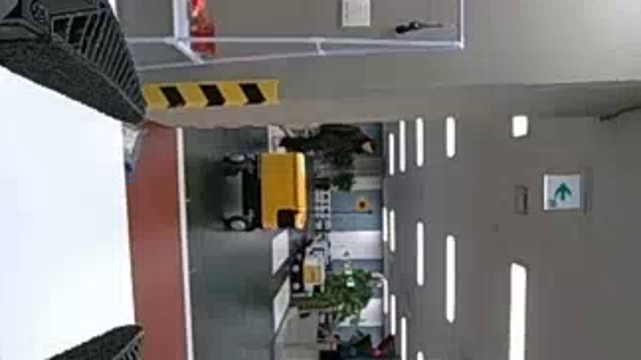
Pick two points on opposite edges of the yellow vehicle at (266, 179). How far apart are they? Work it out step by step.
Real span ≈ 71.0 cm
Edge pixels: (266, 153), (266, 228)
Apparent span = 228 - 153 = 75 px
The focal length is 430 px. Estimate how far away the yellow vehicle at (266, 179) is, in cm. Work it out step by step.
Depth = focal length × real span / apparent span = 430 × 71.0 / 75 = 407.1 cm
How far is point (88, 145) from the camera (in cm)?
48.5
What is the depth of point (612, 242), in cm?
253.2
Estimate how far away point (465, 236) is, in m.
5.573
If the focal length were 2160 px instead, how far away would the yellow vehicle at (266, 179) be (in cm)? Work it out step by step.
Depth = focal length × real span / apparent span = 2160 × 71.0 / 75 = 2044.8 cm
